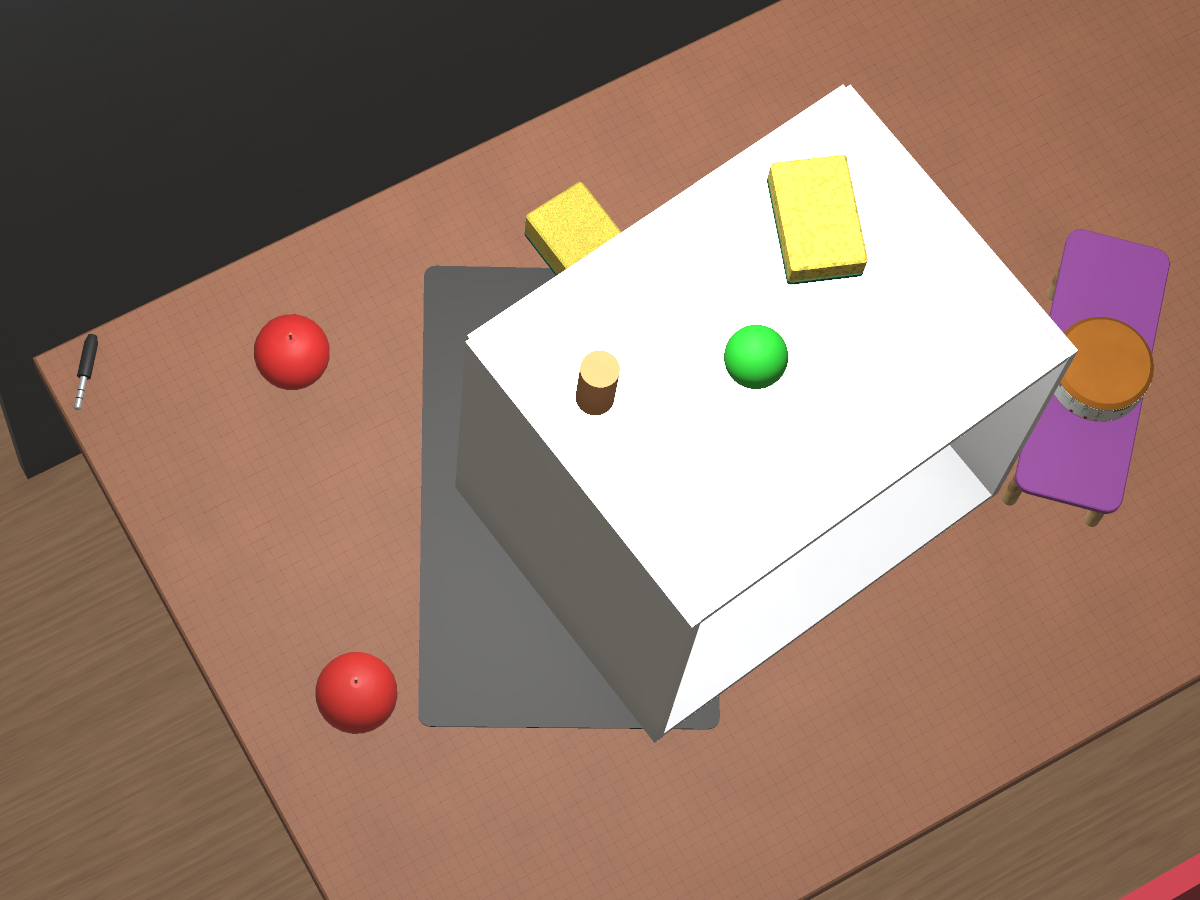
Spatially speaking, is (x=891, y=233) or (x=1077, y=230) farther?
(x=1077, y=230)

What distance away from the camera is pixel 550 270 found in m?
2.66

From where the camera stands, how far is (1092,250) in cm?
260.3

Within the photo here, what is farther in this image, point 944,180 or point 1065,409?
point 944,180

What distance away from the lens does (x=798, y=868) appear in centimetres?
248.2

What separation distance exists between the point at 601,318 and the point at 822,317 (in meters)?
0.17

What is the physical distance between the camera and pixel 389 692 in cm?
245.9

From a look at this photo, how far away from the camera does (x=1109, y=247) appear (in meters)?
2.60

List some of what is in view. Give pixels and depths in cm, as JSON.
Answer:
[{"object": "plug", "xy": [85, 367], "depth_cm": 258.3}, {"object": "cylinder", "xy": [597, 382], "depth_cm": 221.1}]

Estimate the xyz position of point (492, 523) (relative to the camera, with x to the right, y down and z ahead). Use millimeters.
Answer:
(-91, 62, 2540)

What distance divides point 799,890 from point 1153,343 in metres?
0.56

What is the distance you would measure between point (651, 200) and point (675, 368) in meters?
0.44

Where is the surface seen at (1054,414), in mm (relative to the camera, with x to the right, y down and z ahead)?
(385, -30, 2546)

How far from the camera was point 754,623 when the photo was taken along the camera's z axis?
2.54 m

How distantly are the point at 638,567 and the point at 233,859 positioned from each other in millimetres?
1027

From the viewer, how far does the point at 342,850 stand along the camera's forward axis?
2461 millimetres

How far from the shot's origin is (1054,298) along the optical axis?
2585 millimetres

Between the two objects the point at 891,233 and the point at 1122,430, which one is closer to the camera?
the point at 891,233
